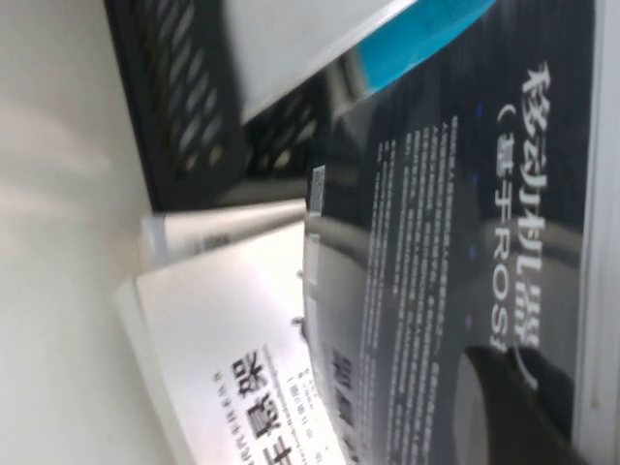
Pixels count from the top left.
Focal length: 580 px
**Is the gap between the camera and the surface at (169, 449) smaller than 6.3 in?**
No

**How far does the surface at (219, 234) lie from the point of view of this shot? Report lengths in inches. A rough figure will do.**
14 in from the camera.

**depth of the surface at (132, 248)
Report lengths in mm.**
386 mm from the camera.

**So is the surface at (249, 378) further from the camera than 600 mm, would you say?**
No

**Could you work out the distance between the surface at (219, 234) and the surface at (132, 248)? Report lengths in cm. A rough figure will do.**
The distance is about 6 cm.

